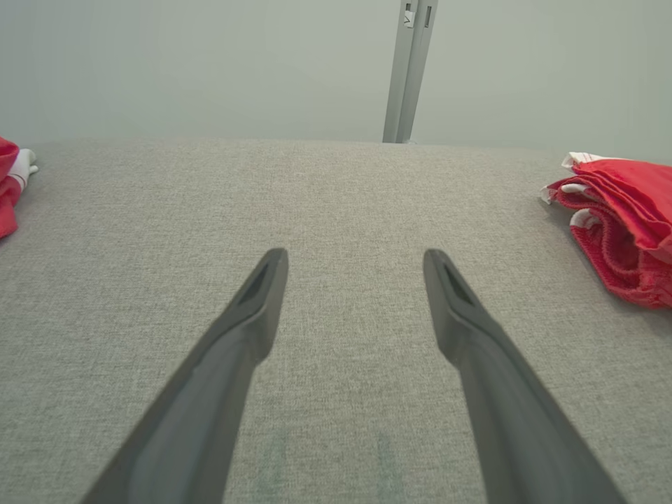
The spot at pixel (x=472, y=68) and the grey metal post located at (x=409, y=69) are 5.3 inches apart.
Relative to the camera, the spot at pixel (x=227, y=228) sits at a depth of 10.2 inches.
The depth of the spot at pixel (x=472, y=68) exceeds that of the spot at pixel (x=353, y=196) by 14.7 inches.
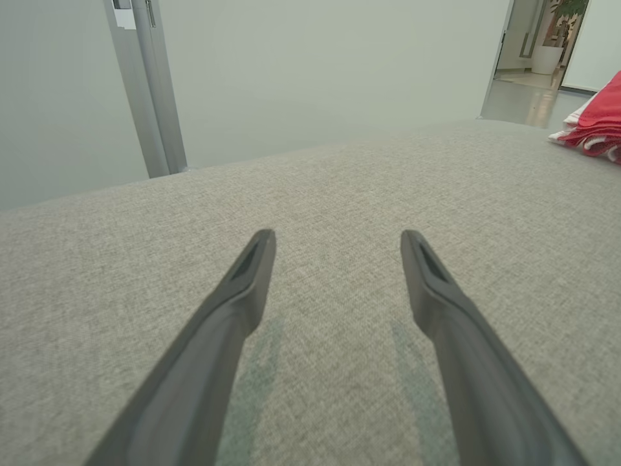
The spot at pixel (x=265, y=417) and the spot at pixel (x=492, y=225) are 6.4 inches apart.
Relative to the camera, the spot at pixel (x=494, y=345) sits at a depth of 2.6 inches.
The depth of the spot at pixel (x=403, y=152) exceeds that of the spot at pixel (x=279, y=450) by 8.5 inches.
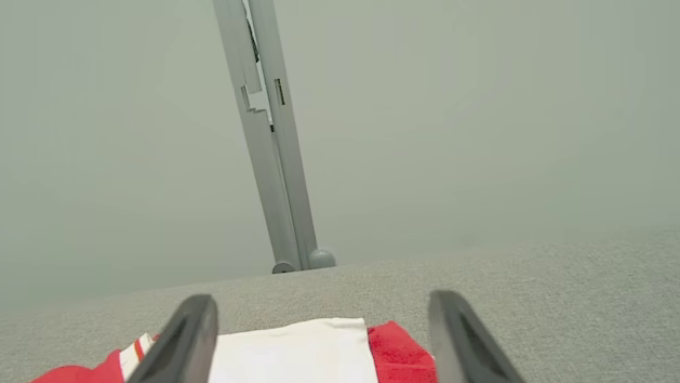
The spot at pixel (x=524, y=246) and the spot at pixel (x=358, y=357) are 9.8 inches apart.
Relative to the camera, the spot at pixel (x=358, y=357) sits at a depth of 10.9 inches.
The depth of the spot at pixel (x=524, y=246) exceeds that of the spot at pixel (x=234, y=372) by 8.2 inches.
